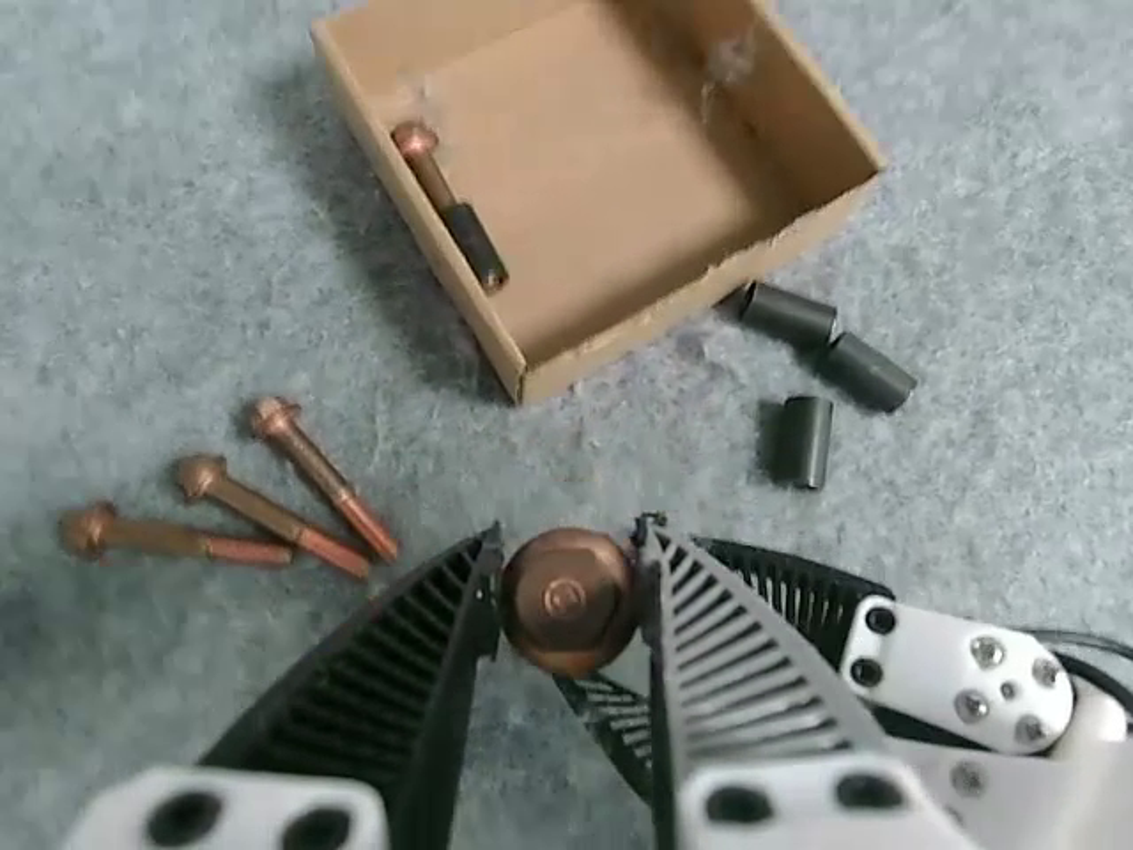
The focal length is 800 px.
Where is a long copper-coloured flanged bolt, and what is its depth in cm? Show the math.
Position in the image: (273, 415)
Edge pixels: (258, 402), (389, 529)
Span in the image = sqrt((389 - 258)**2 + (529 - 402)**2) = 182 px
Physical span ~ 6.5 cm
Distance from the camera = focal length * physical span / span in the image = 800 * 6.5 / 182 = 28.6 cm
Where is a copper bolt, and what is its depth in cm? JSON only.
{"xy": [92, 530], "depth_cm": 27.5}
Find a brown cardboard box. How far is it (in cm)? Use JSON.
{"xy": [643, 172], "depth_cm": 33.3}
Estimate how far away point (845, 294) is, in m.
0.327
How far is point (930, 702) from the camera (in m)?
0.147
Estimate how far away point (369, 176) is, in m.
0.329
